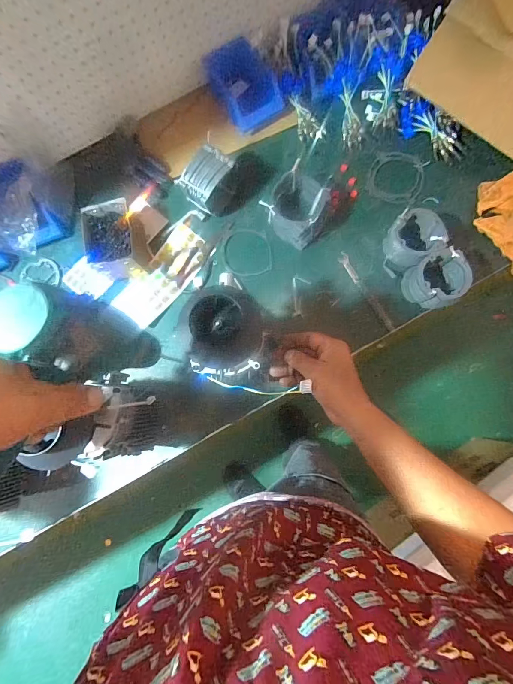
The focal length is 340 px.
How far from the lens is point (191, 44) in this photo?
74.8cm

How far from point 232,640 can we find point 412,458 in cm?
25.9

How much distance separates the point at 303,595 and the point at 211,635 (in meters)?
0.06

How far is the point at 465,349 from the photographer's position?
55.90 inches

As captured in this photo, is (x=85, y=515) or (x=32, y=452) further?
(x=85, y=515)

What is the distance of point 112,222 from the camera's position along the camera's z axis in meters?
0.73

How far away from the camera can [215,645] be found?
21.1cm

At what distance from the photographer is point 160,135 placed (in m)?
0.83

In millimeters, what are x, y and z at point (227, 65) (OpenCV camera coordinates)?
(-64, -623, 771)

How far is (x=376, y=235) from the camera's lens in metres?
0.76

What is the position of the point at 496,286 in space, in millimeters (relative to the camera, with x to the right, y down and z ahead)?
(932, -216, 1329)

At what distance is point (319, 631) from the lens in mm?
198

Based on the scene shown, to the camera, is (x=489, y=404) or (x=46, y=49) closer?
(x=46, y=49)

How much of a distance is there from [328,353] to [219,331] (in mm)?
149

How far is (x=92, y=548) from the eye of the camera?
1.35 meters

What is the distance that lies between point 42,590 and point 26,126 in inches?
61.73

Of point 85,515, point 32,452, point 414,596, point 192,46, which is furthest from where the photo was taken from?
point 85,515

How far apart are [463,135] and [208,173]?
59.5 centimetres

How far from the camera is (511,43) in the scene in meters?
0.75

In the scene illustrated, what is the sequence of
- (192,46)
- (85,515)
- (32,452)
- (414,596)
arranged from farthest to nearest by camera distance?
(85,515)
(192,46)
(32,452)
(414,596)

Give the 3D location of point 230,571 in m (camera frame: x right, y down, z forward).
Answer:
(-0.020, 0.179, 0.266)

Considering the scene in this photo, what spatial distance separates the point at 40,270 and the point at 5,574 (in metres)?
1.22

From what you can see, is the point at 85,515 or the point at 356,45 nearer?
the point at 356,45
